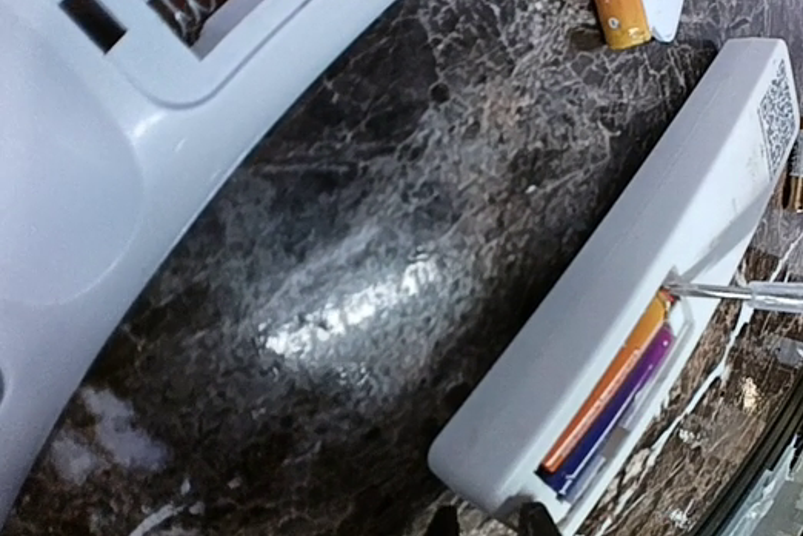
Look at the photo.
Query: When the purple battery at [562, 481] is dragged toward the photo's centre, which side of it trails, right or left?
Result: right
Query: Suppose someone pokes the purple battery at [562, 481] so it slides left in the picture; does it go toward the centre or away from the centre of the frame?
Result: toward the centre
